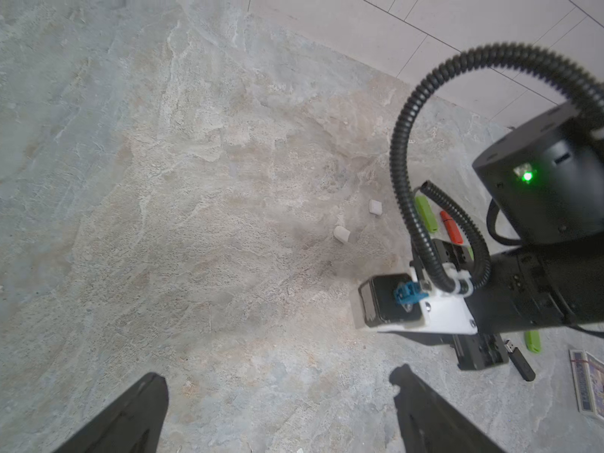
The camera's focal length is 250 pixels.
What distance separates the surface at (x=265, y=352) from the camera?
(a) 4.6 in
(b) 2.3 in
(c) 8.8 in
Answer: (c)
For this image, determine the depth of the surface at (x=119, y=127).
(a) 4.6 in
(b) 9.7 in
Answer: (b)
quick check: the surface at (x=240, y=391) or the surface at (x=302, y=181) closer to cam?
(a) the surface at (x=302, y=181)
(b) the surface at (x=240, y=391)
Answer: (b)
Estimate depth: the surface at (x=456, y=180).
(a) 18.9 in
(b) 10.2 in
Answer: (a)
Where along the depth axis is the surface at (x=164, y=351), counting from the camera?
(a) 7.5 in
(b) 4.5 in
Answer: (a)
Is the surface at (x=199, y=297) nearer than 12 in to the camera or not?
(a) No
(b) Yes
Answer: (b)
